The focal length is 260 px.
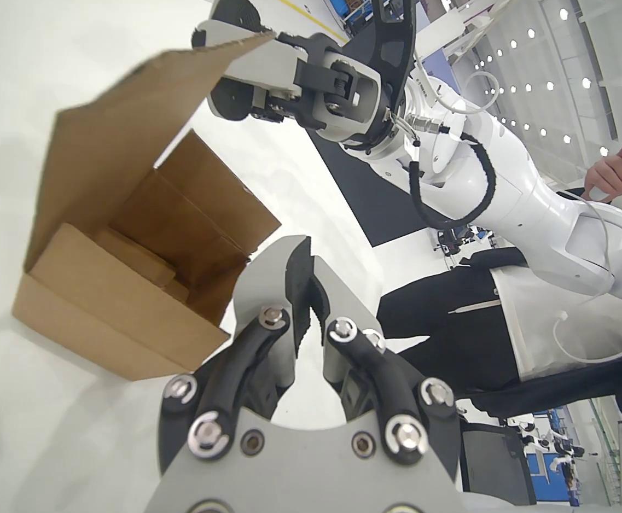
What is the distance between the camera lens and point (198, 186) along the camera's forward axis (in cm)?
15.0

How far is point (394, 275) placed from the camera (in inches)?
113.03

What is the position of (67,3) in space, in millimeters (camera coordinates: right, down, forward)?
(-224, -233, 208)

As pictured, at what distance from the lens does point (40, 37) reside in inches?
7.24

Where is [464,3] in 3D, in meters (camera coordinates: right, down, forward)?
(3.252, -5.377, 5.194)

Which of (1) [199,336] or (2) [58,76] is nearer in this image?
(1) [199,336]

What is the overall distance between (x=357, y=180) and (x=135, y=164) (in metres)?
1.010

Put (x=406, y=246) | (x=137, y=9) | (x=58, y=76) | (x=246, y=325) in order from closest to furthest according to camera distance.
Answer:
(x=246, y=325) < (x=58, y=76) < (x=137, y=9) < (x=406, y=246)

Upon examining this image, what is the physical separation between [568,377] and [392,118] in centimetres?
69.9

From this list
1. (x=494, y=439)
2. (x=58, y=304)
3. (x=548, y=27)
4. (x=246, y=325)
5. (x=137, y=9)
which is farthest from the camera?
(x=548, y=27)

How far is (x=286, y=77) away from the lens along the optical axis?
13.0 centimetres

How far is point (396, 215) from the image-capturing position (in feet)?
3.567

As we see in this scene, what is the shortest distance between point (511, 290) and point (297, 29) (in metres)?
3.583

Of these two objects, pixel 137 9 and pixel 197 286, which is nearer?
pixel 197 286

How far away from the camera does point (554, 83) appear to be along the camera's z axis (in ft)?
16.269

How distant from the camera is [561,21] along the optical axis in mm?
4204

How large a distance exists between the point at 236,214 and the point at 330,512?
0.144m

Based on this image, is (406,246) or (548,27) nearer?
(406,246)

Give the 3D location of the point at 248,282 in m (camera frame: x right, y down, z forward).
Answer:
(-0.024, 0.010, 0.101)

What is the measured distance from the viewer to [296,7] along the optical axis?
126.01 inches

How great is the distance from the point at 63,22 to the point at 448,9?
313.60 inches

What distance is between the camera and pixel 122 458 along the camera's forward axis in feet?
0.475

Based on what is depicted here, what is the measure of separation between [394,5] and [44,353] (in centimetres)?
753.2
